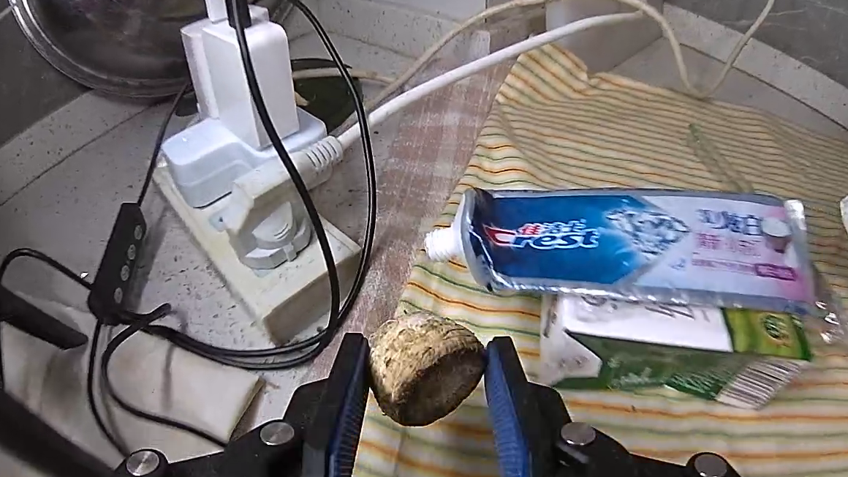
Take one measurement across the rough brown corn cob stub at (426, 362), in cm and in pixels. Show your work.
Physical size ~ 2.9 cm
Edge pixels: (425, 311), (429, 425)
Size in the image = sqrt((429 - 425)**2 + (425 - 311)**2) = 114 px
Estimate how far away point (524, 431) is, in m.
0.08
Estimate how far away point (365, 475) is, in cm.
13.8
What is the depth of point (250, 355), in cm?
17.8
